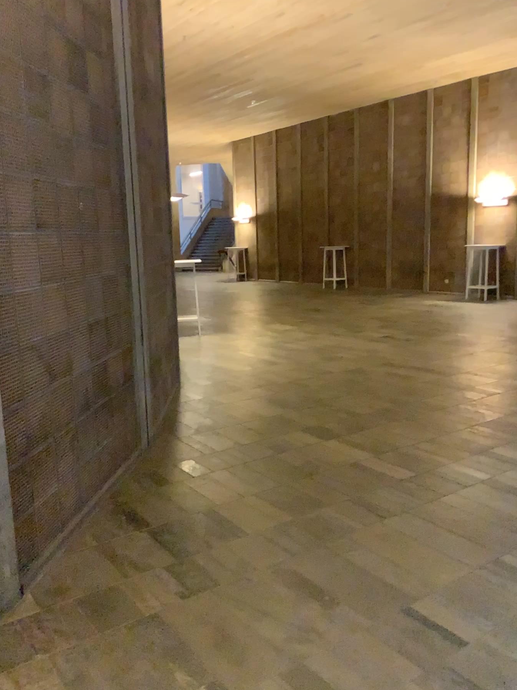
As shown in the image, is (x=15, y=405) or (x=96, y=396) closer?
(x=15, y=405)

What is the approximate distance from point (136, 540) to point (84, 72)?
2.55m

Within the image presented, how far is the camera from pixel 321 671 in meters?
2.19

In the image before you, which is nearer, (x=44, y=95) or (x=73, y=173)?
(x=44, y=95)

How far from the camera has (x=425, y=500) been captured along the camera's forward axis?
138 inches

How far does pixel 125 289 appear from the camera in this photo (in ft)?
13.3

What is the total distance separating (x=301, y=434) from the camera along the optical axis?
4.72m

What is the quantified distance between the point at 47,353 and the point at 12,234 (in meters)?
0.61

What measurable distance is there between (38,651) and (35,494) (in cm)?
72

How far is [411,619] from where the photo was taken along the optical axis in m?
2.45

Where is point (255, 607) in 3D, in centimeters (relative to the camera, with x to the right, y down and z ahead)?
(-1, 109, 256)

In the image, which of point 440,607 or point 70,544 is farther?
point 70,544

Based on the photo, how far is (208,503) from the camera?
11.7ft

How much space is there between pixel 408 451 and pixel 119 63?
323 centimetres

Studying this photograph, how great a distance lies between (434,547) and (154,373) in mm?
2524

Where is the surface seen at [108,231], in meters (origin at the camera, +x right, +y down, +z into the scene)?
(-0.92, -0.69, 3.76)

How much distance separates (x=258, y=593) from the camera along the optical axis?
2662mm

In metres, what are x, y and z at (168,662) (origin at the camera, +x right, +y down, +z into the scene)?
(-0.33, 1.16, 2.25)

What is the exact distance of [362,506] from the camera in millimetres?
3469

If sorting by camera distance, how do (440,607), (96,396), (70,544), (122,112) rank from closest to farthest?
(440,607) → (70,544) → (96,396) → (122,112)

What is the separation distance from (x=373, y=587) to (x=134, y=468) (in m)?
1.95

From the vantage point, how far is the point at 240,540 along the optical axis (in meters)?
3.12

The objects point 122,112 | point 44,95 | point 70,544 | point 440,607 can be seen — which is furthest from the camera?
point 122,112
